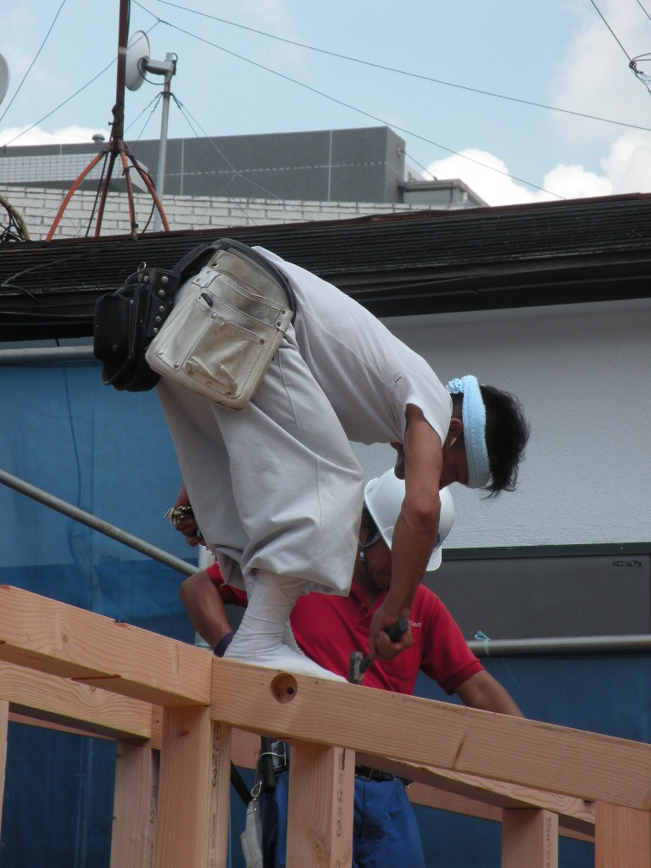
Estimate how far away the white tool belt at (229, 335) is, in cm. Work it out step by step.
Edge pixels: (262, 255), (189, 390)
Actual size: about 29.6 cm
Size in pixels = sqrt((262 - 189)^2 + (390 - 255)^2) = 153 px
Focal length: about 3880 px
Depth = focal length * actual size / size in pixels = 3880 * 29.6 / 153 = 750.6 cm
